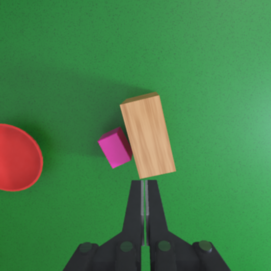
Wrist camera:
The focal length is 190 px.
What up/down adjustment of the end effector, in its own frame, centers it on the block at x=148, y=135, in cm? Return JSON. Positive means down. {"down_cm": -0.4}
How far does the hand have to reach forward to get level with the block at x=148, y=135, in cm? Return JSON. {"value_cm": 11.2}
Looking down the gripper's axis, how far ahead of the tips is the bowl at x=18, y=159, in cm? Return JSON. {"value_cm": 18.6}
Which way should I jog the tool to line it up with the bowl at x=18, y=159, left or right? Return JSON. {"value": "left"}
